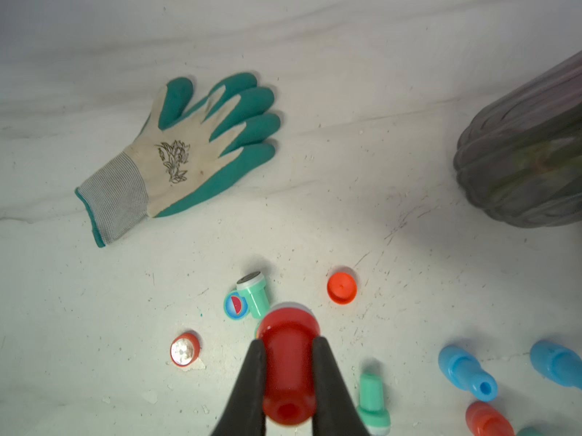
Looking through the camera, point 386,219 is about 232 mm away.
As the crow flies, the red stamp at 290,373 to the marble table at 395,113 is 240 mm.
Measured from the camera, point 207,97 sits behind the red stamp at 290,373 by 161 mm.
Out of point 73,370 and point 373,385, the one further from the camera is point 73,370.
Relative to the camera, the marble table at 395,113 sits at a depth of 242 mm.
